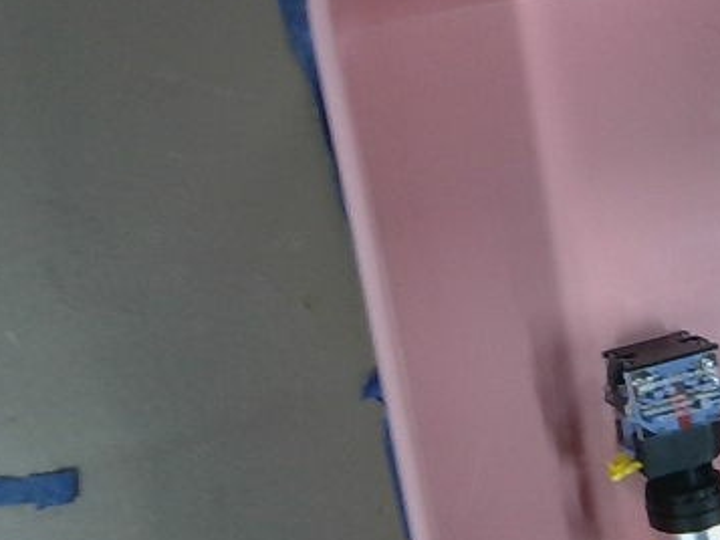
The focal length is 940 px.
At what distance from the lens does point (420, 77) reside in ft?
0.975

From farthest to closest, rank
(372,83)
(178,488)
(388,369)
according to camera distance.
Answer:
1. (178,488)
2. (372,83)
3. (388,369)

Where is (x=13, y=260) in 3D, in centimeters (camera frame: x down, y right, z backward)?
(-0.3, -10.6, -30.3)

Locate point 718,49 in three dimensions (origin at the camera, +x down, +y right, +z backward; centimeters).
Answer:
(-7.5, 12.1, -30.5)

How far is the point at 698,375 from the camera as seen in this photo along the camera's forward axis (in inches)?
11.47

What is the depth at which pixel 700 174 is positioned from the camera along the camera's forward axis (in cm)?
31.0

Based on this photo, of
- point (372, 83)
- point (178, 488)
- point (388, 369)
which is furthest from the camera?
point (178, 488)

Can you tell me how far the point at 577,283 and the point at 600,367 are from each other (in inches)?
1.22

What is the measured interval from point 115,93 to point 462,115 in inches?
4.23

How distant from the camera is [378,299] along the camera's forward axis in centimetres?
22.0

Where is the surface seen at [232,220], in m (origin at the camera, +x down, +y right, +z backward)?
(-0.016, -0.040, -0.304)

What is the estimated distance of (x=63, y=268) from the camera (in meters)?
0.305

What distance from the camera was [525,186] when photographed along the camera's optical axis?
305 mm

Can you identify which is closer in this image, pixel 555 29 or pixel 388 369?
pixel 388 369

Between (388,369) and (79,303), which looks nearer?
(388,369)

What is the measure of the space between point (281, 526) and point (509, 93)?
0.163 meters

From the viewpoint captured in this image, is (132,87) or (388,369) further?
(132,87)

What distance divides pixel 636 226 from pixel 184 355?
15.5cm

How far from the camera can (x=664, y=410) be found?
29.0 centimetres

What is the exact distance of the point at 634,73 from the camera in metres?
0.303

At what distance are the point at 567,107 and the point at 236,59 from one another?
0.107 metres

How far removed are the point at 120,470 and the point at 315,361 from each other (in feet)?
0.235

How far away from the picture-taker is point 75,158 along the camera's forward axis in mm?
300
